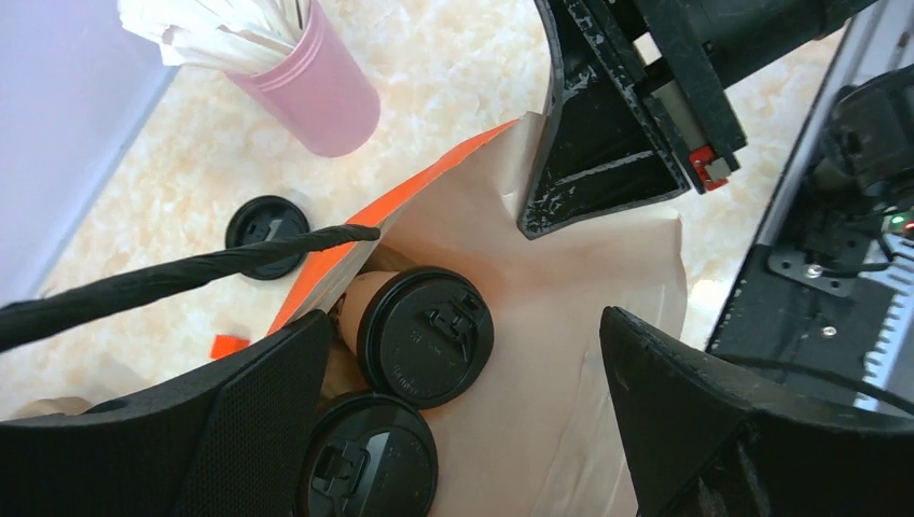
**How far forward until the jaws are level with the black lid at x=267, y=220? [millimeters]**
282 mm

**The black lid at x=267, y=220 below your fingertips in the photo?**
no

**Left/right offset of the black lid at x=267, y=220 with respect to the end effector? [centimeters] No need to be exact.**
22 cm to the left

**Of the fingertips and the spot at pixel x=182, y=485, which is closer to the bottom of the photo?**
the spot at pixel x=182, y=485

